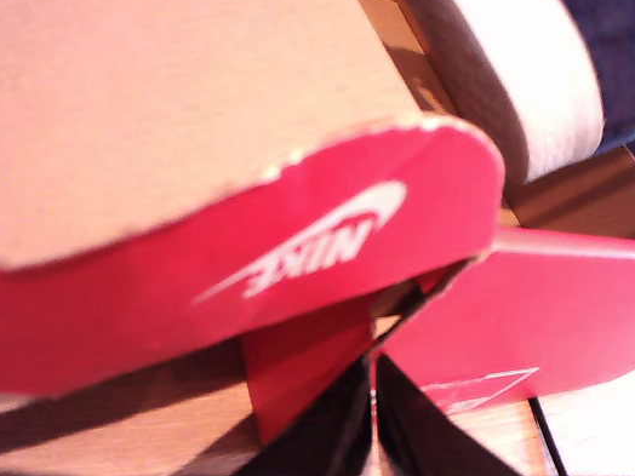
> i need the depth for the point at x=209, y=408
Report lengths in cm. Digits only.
17.7
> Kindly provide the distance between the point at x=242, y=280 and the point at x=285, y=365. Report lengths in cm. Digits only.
8.9
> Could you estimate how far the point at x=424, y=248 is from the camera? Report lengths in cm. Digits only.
9.0
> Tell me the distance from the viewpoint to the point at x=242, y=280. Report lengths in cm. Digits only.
7.8
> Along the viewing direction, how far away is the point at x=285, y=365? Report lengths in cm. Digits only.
16.0
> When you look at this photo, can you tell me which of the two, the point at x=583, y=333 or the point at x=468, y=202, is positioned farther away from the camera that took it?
point at x=583, y=333
